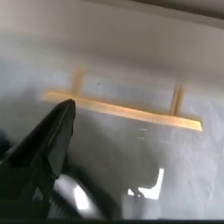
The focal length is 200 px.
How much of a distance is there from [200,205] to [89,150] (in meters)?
0.382

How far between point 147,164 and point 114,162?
0.342 ft

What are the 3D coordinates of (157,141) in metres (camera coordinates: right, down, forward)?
(0.137, 0.086, 0.597)

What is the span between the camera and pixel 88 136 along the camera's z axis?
634 millimetres

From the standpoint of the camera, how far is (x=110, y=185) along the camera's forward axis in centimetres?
65.2

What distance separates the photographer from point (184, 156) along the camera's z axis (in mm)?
593

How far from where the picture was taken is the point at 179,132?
58.9cm

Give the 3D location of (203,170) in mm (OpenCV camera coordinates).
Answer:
(276, 179, 589)

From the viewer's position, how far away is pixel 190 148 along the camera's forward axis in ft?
1.931

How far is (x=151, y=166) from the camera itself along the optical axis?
61.8cm

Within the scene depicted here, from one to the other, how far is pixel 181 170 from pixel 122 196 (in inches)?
7.98

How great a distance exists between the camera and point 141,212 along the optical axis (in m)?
0.634

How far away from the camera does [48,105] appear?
0.633m

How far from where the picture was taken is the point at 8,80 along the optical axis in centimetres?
64.2

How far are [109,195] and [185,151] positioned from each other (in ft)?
0.915

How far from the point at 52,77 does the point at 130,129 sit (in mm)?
273

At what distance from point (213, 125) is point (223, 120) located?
3.4cm

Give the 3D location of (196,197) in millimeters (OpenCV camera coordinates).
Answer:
(259, 262, 595)
